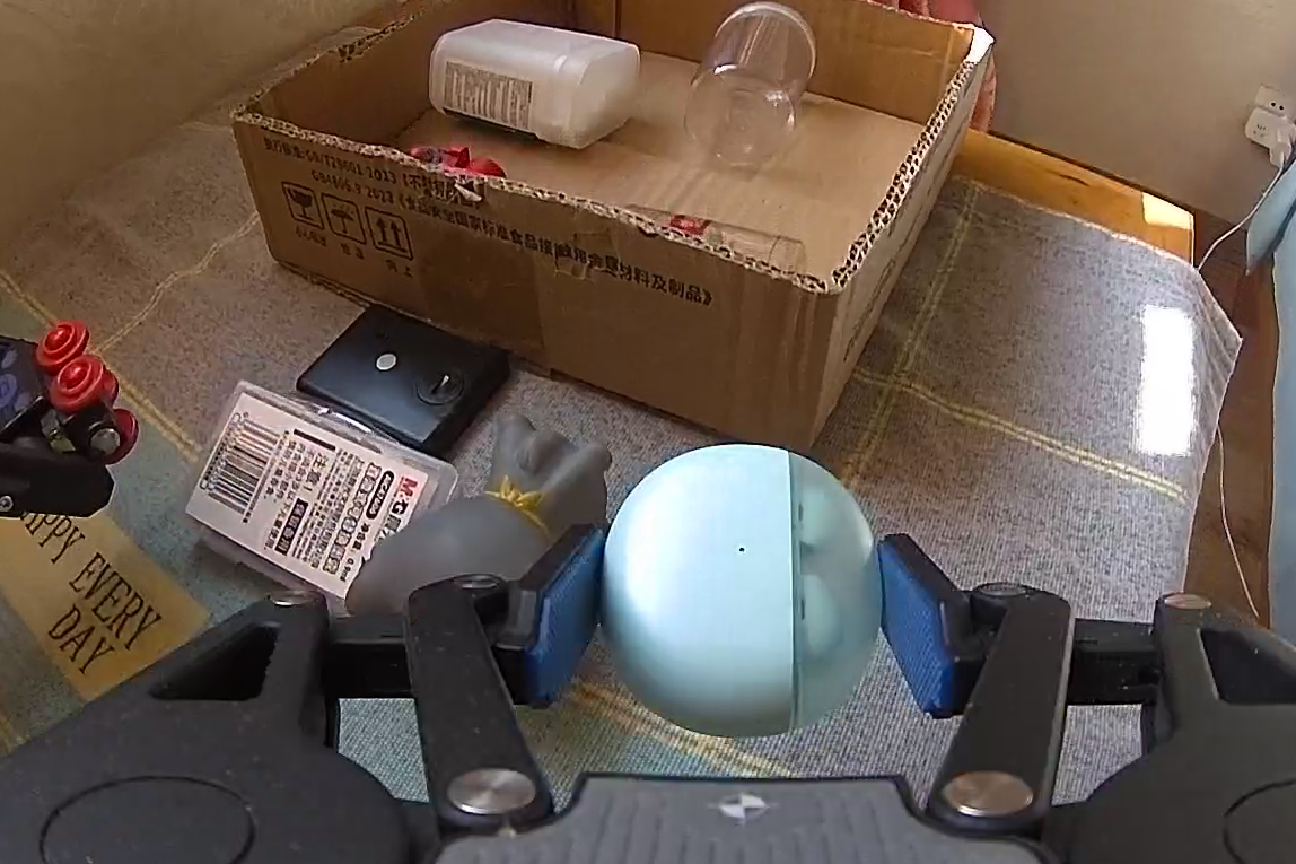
### If a person described the pale blue ball at (742,585) as being to the left of the grey toy at (546,483) here, did they get it right? Return JSON.
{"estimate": "no"}

### If the grey toy at (546,483) drifted to the left in the image and the pale blue ball at (742,585) didn't move, would the two get closer horizontally? Return JSON.
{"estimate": "no"}

